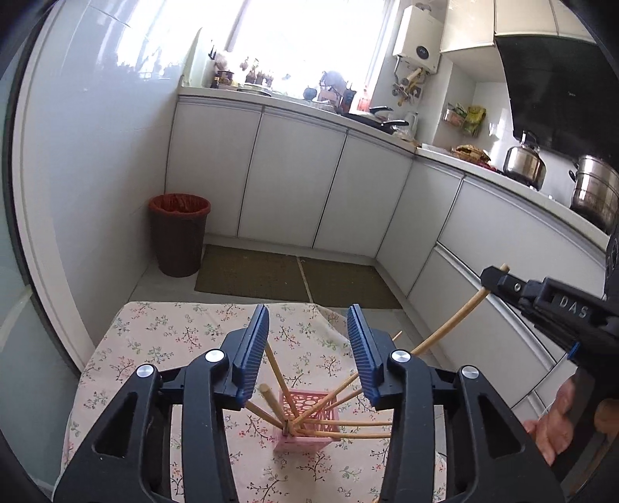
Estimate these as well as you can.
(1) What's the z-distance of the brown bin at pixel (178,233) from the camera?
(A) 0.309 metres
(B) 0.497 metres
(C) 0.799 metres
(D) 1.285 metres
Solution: (C)
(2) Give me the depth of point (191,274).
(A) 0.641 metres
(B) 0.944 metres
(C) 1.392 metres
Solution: (B)
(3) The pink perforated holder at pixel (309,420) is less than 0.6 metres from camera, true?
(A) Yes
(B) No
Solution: (A)
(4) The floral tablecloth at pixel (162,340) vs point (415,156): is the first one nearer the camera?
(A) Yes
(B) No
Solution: (A)
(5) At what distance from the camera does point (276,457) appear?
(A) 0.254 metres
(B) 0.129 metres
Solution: (A)
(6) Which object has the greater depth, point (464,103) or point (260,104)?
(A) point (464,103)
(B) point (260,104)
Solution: (A)
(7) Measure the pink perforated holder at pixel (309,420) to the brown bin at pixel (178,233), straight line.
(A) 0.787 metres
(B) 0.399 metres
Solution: (A)
